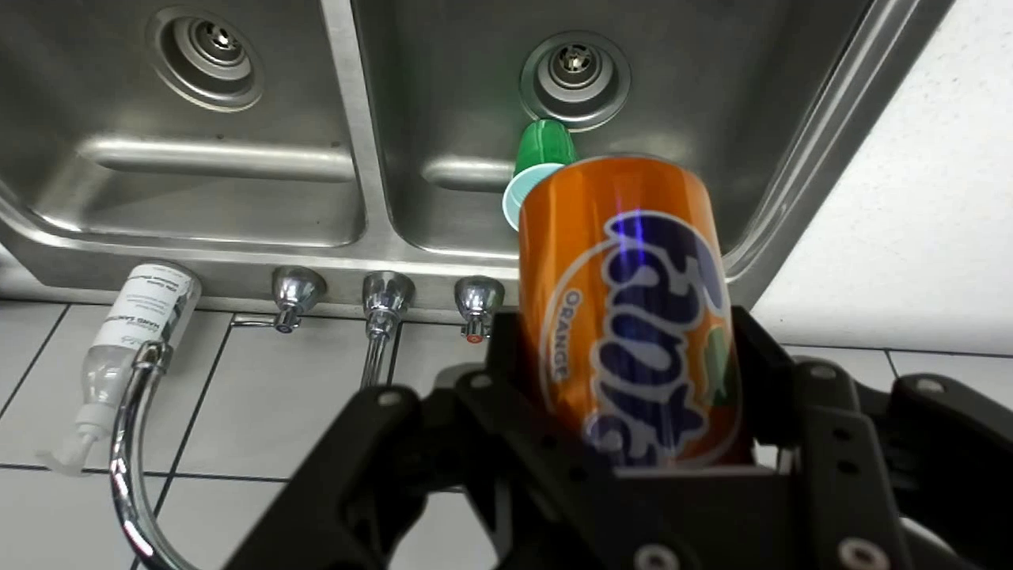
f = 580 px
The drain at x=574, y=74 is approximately 114 mm in width.
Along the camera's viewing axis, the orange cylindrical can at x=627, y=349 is 128 mm out.
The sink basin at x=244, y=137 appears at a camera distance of 652 mm.
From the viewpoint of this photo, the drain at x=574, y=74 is 637 mm away.
